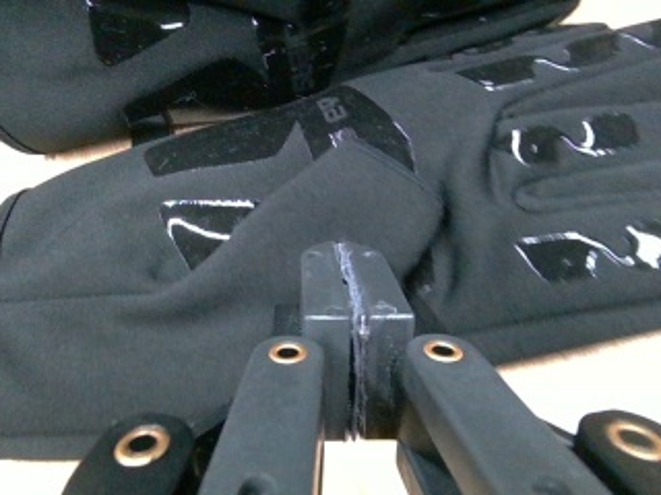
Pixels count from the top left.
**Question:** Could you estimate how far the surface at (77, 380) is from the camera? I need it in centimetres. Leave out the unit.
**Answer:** 11.9

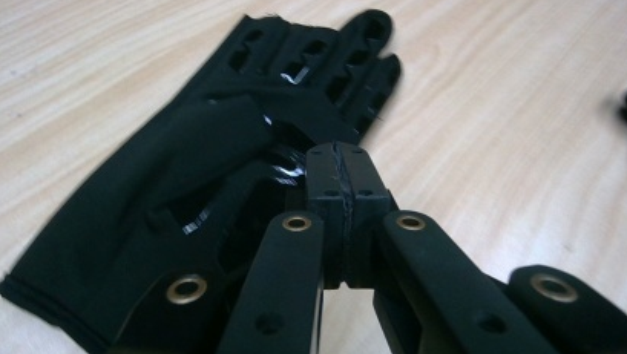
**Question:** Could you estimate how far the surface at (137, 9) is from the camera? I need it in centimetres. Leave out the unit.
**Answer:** 20.8

